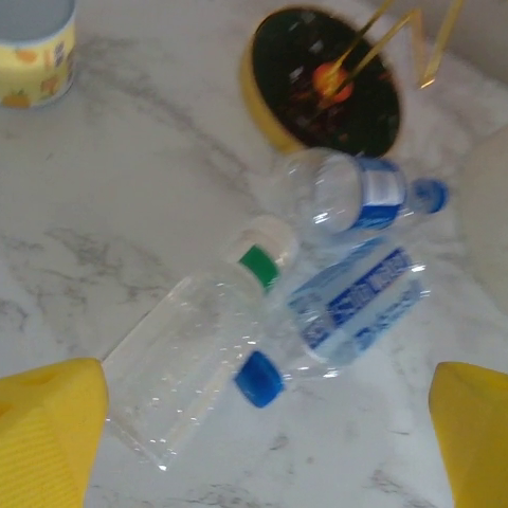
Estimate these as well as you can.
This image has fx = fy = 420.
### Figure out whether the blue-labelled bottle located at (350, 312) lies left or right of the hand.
Right

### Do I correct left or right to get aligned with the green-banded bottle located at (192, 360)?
Left

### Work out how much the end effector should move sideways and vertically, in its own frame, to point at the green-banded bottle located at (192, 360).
Left 4.0 cm, down 8.2 cm

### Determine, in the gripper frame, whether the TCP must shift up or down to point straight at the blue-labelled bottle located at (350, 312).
Down

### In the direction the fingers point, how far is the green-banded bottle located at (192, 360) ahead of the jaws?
About 9.0 cm

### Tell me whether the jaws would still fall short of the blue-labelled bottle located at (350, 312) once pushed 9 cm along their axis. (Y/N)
Y

